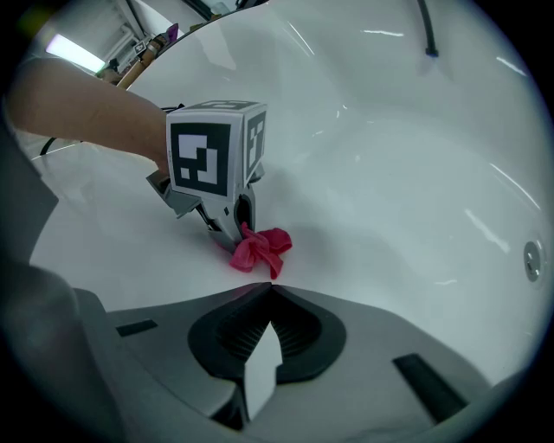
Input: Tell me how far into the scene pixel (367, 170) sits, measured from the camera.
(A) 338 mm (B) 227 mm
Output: B
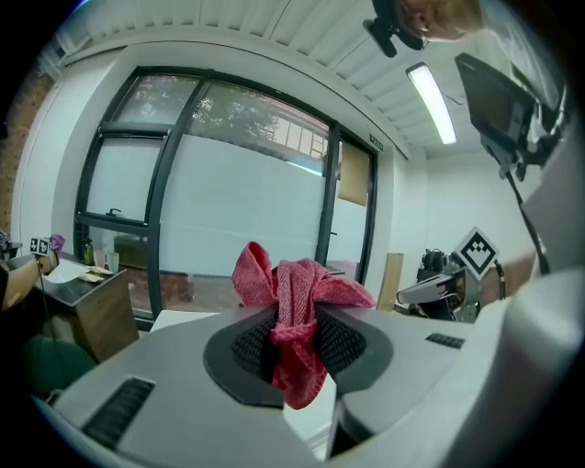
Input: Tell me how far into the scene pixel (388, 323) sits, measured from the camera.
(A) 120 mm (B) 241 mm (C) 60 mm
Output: C
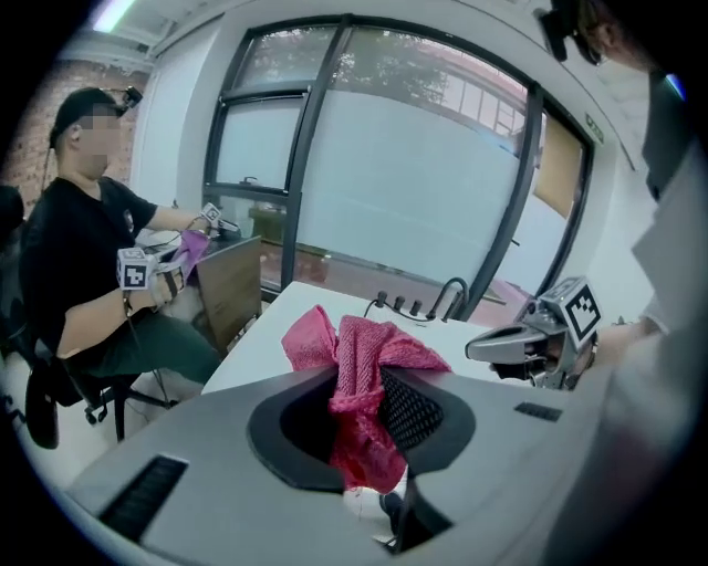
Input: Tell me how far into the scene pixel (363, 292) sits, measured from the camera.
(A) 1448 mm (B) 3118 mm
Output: A
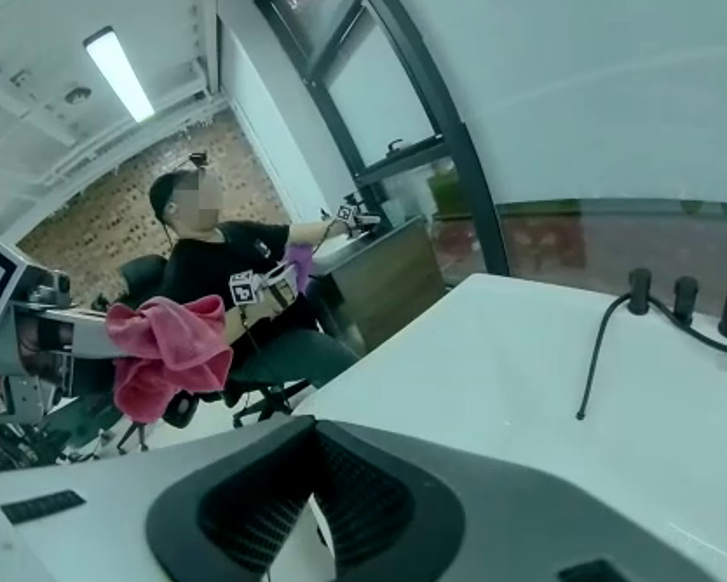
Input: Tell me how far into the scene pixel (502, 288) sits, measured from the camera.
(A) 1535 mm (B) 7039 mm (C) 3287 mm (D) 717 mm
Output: D
